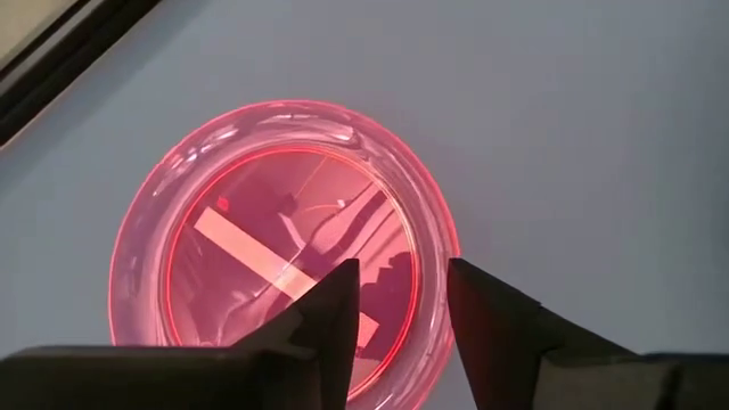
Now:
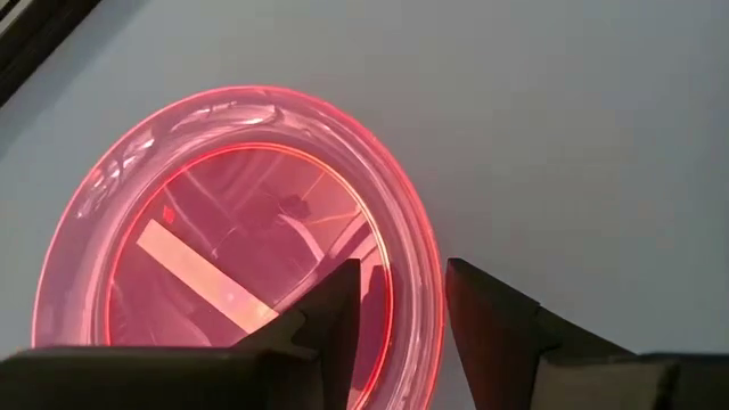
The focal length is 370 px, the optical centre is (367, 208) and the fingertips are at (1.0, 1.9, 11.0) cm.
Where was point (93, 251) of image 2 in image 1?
[163, 233]
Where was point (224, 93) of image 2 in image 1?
[275, 107]
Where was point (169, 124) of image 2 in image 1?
[225, 129]
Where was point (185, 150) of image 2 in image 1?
[238, 151]
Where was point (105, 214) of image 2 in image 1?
[171, 200]
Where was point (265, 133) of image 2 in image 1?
[310, 140]
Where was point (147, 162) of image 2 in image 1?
[205, 160]
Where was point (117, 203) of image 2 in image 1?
[181, 191]
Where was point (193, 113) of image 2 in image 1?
[246, 121]
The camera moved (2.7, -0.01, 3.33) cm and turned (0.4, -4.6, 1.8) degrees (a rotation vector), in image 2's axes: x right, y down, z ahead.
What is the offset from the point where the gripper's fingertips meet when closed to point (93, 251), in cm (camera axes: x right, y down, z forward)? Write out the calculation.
Same point in image 1: (163, 233)
Lens distortion: small
With the camera's turn undone = (163, 233) rotated by (-0.4, 4.6, -1.8) degrees = (201, 240)
Parallax in x = 201 − 93 = 108 px
Pixels from centre = 201 − 367 = -166 px
Depth = (focal length × move right − pixels from centre × move ahead) / parallax = (370 × 2.7 − (-166) × 3.33) / 108 = (999 − (-552.78)) / 108 = 1551.78 / 108 = 14.4 cm
Right of the camera = (x − centre x) × depth / focal length = (93 − 367) × 14.4 / 370 = -10.7 cm
Down from the camera = (y − centre y) × depth / focal length = (251 − 208) × 14.4 / 370 = 1.7 cm
Offset = (right, down, depth) − fingertips = (-10.7, 1.7, 14.4) − (1.0, 1.9, 11.0) = (-11.7, -0.2, 3.4) cm
Between the fingers? no
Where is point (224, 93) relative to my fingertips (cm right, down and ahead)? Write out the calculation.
Same point in image 1: (275, 107)
Lens distortion: small
With the camera's turn undone = (275, 107) rotated by (-0.4, 4.6, -1.8) degrees = (303, 114)
Parallax in x = 303 − 224 = 79 px
Pixels from centre = 303 − 367 = -64 px
Depth = (focal length × move right − pixels from centre × move ahead) / parallax = (370 × 2.7 − (-64) × 3.33) / 79 = (999 − (-213.12)) / 79 = 1212.12 / 79 = 15.3 cm
Right of the camera = (x − centre x) × depth / focal length = (224 − 367) × 15.3 / 370 = -5.9 cm
Down from the camera = (y − centre y) × depth / focal length = (93 − 208) × 15.3 / 370 = -4.8 cm
Offset = (right, down, depth) − fingertips = (-5.9, -4.8, 15.3) − (1.0, 1.9, 11.0) = (-6.9, -6.7, 4.3) cm
Between the fingers? no
